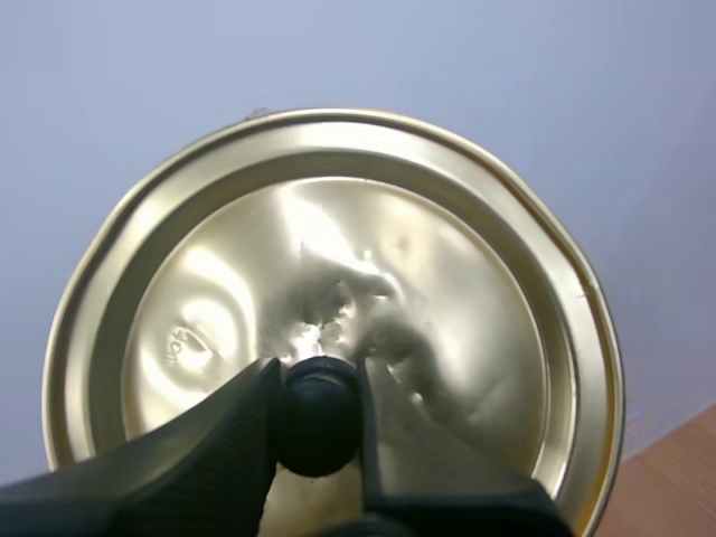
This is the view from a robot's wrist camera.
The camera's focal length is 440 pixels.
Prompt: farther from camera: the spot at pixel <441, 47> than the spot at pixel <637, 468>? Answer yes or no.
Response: No.

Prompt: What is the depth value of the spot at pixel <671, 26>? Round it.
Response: 32 cm.

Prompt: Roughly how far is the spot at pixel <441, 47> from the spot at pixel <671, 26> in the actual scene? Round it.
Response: 18 cm.

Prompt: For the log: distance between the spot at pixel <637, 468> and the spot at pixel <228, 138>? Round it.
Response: 63 cm.

